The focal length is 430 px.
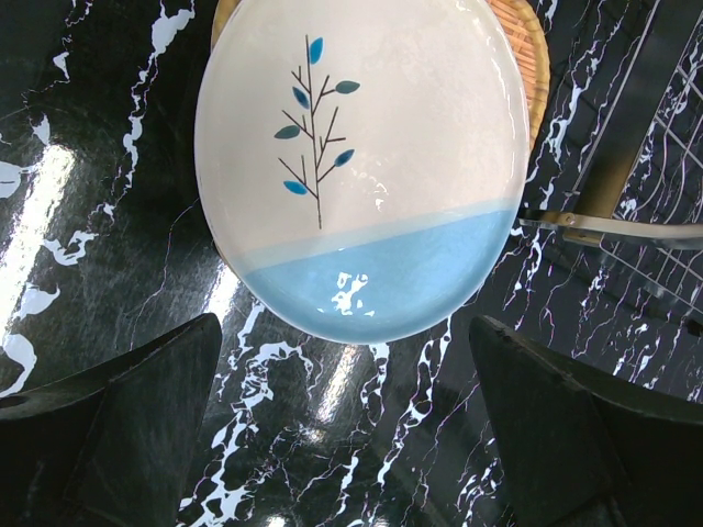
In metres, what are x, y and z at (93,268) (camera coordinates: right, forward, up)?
(-0.139, 0.228, 0.000)

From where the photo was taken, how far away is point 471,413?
1.265 feet

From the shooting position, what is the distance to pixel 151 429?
0.312 feet

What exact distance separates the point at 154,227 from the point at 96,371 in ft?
0.531

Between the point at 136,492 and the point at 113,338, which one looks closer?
the point at 136,492

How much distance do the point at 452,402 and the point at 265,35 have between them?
312 millimetres

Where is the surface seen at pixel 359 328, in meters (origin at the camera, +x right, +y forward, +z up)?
(0.004, 0.245, -0.035)

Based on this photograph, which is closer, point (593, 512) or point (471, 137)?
point (593, 512)

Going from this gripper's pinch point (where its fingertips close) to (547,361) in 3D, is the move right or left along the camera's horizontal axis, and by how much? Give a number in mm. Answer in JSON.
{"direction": "right", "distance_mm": 46}

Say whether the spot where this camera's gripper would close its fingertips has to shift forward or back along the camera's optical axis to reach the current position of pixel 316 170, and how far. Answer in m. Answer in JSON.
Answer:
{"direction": "forward", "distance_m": 0.067}

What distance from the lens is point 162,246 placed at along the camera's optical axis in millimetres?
241

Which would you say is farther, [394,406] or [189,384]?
[394,406]

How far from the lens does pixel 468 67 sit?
0.237 m

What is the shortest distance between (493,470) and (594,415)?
399 millimetres

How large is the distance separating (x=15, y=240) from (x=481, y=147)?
0.256m

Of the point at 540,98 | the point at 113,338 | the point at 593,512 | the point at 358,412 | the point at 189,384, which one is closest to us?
the point at 593,512

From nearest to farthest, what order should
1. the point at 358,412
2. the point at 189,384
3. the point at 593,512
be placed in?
1. the point at 593,512
2. the point at 189,384
3. the point at 358,412

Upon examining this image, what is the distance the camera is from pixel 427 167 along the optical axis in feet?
0.800

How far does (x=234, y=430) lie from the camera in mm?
287

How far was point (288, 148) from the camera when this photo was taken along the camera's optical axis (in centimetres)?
20.7

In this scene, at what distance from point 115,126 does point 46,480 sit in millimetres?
201

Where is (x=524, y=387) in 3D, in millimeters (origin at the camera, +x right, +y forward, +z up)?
(41, 103, -29)

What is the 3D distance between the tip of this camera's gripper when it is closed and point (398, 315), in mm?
114

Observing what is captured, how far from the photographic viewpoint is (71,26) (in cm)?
20.1

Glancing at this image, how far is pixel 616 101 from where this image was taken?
1.077 feet

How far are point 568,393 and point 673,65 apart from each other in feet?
1.006

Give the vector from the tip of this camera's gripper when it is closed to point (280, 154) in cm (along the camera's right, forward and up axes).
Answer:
(-3.3, 5.6, 7.4)
